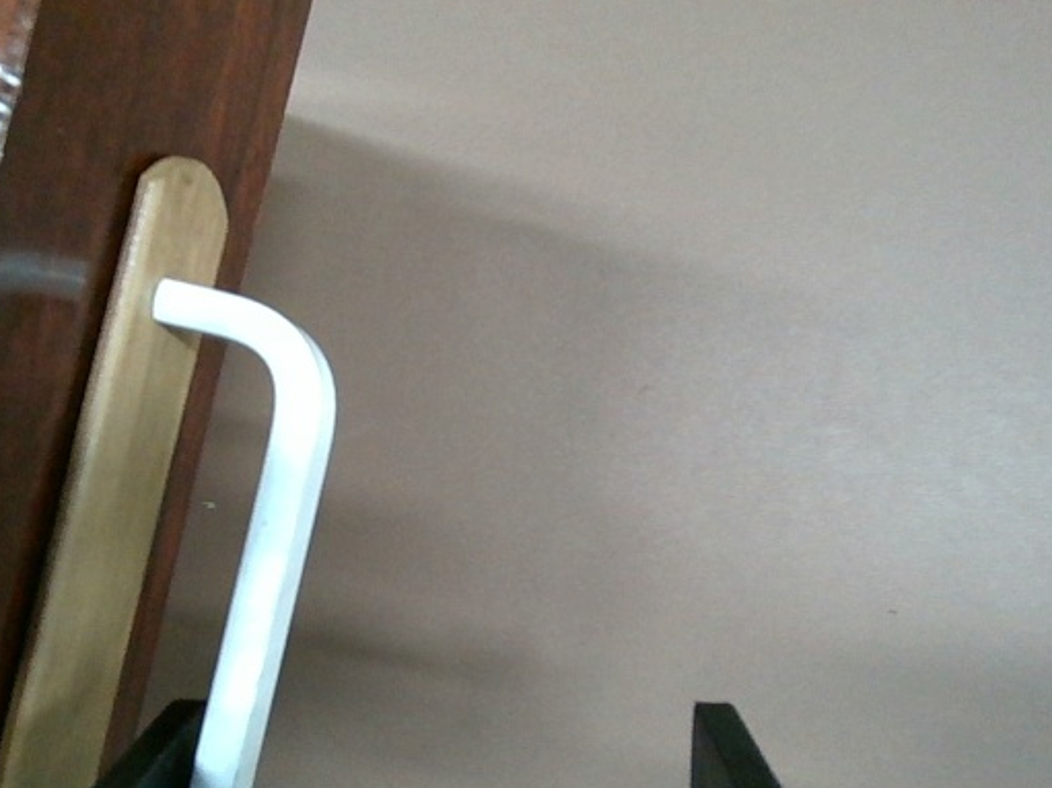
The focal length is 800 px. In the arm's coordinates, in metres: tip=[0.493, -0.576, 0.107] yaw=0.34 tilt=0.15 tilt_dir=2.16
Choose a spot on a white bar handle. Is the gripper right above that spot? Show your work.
White bar handle: pixel (283, 517)
Spot straight below the gripper: (491, 638)
Gap right in the image ≈ -0.023 m
Gap up in the image ≈ 0.048 m
Image right, in the arm's axes = (cos(yaw), sin(yaw)) = (cos(0.34), sin(0.34)) = (0.943, 0.333)
Image up, in the arm's axes = (-sin(yaw), cos(yaw)) = (-0.333, 0.943)
Move = gap right * image right + gap up * image up = -0.023 * (0.943, 0.333) + 0.048 * (-0.333, 0.943) = (-0.038, 0.038) m
New position = tip + move = (0.493, -0.576) + (-0.038, 0.038) = (0.455, -0.538) m
Length of the move = sqrt((-0.038)^2 + 0.038^2) = 0.054 m
Lined up (within 0.02 m)? 0.054 >= 0.02, so no
